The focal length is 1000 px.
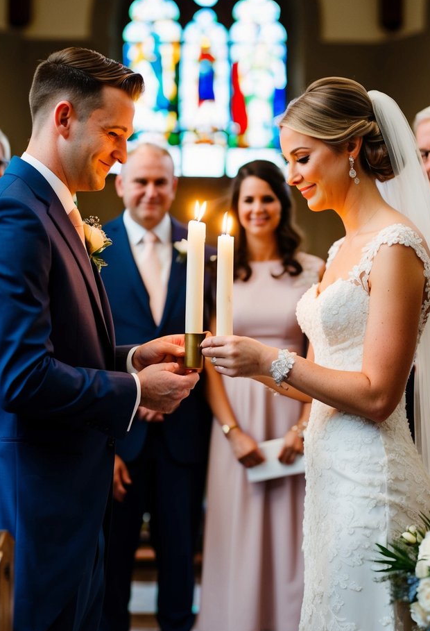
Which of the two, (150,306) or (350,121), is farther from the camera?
(150,306)

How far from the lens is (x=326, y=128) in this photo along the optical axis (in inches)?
109

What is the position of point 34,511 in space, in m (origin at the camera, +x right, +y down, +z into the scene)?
(-0.42, 0.46, 2.35)

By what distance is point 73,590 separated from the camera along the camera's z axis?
2.42m

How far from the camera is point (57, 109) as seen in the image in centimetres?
250

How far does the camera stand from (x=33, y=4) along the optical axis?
28.9ft

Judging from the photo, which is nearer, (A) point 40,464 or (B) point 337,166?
(A) point 40,464

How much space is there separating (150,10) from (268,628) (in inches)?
255

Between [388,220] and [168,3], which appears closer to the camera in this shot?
[388,220]

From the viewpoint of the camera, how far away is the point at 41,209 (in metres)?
2.42

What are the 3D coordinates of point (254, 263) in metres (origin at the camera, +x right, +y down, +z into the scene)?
(0.18, -0.23, 4.50)

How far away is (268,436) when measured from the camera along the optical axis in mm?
4352

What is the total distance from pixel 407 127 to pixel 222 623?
2378 millimetres

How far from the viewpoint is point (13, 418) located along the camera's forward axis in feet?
7.72

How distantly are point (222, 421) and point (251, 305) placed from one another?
51cm

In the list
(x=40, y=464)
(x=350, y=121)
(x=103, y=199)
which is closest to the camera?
(x=40, y=464)

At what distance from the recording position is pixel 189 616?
4.26m

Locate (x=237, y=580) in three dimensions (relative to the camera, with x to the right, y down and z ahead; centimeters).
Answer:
(9, 112, 427)

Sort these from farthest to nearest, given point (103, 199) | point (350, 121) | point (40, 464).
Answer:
point (103, 199) > point (350, 121) > point (40, 464)

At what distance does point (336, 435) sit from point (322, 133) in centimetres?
84

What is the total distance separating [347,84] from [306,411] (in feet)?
5.87

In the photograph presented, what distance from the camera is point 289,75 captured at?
9225 mm

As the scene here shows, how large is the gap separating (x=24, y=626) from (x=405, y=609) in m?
0.97
